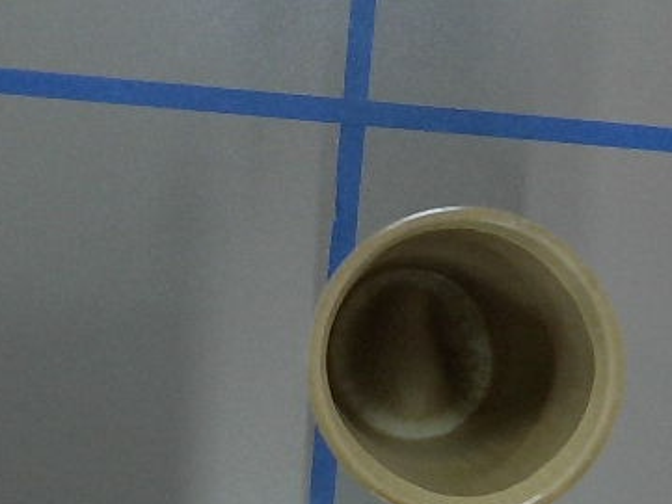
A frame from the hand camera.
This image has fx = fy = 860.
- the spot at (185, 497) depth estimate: 335 mm
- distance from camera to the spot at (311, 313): 342 mm
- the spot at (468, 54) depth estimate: 353 mm
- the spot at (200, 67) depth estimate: 350 mm
